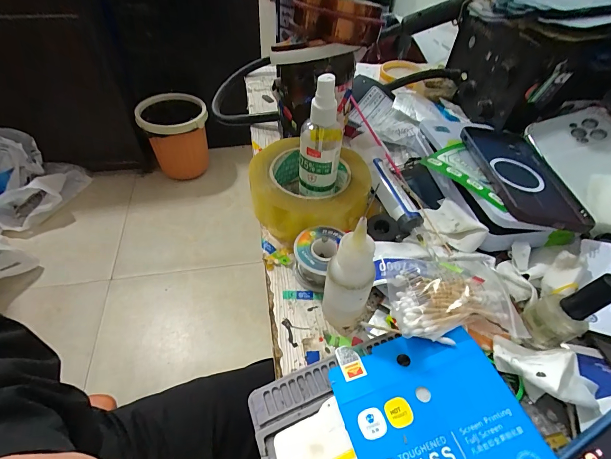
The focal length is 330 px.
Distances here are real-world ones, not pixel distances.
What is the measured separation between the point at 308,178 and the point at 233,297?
882 mm

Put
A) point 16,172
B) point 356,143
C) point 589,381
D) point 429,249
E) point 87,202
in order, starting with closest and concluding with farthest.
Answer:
point 589,381, point 429,249, point 356,143, point 16,172, point 87,202

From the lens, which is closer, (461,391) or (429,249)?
(461,391)

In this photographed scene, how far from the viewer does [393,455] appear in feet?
0.66

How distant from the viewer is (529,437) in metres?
0.21

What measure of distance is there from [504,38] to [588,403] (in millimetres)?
415

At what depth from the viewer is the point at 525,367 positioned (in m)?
0.23

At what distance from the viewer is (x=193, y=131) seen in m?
1.30

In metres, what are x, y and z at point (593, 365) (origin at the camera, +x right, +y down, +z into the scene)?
(0.214, 0.101, 0.244)

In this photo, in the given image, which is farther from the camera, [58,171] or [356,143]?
[58,171]

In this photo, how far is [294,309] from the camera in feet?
0.93

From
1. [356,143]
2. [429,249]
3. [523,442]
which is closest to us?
[523,442]

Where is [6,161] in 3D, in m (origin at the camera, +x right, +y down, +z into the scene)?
(-1.089, -0.247, 1.194)

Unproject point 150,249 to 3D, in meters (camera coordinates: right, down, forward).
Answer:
(-0.587, 0.075, 1.240)

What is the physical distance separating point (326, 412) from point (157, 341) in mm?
927

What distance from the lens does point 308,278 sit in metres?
0.30

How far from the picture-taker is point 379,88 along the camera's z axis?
0.50 meters

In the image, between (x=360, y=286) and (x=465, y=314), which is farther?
(x=465, y=314)

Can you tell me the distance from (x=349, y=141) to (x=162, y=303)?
2.994 feet

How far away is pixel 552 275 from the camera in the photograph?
278 millimetres

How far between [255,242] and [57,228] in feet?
2.48

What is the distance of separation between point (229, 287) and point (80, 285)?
0.50 metres

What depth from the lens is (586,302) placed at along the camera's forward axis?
0.761 ft
